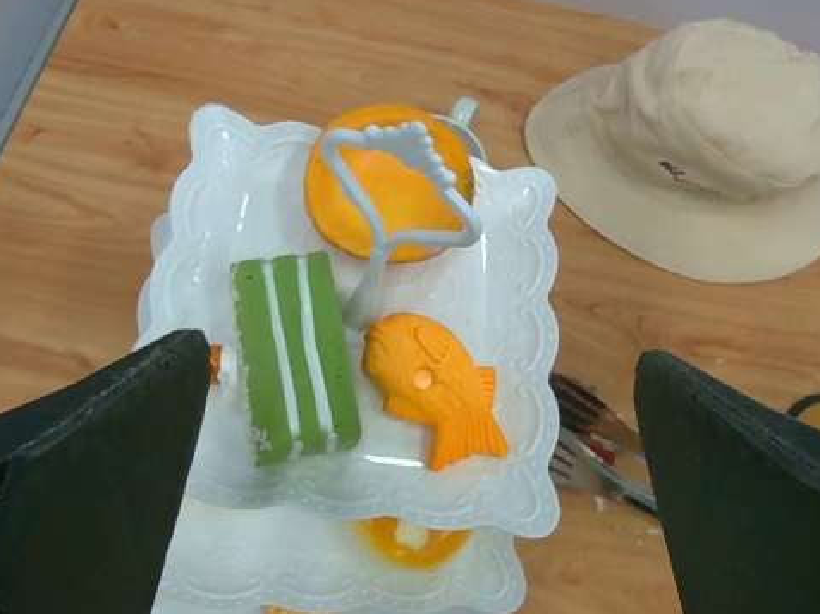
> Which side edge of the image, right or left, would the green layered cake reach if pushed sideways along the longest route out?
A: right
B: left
A: right
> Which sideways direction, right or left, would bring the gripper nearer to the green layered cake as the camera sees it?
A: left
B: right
A: left
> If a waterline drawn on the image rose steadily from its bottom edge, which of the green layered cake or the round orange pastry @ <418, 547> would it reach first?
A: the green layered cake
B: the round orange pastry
B: the round orange pastry
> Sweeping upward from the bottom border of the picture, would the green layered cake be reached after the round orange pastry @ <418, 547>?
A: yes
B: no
A: yes
